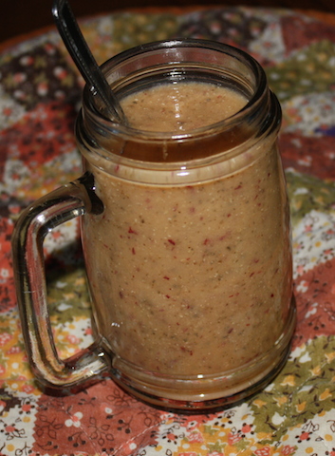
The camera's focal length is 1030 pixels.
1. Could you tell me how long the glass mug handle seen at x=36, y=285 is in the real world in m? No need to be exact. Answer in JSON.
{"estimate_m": 0.08}
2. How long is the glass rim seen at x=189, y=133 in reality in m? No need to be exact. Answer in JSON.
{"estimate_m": 0.07}
